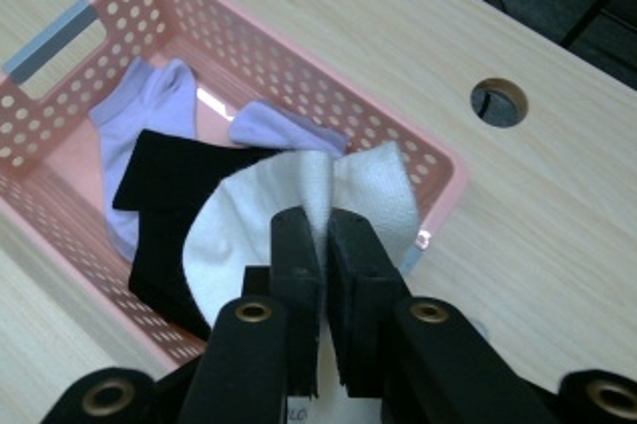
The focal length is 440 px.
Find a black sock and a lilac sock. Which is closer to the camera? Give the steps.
Black sock: at (163, 195), depth ≈ 33.6 cm
Lilac sock: at (139, 105), depth ≈ 37.7 cm
Depths: 33.6 < 37.7
Closer to the camera: black sock
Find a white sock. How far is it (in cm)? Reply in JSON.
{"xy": [242, 226], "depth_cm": 12.9}
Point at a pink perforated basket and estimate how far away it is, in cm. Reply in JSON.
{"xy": [35, 165], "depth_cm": 36.3}
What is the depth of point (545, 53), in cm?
38.9
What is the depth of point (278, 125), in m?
0.347
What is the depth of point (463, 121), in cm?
37.1
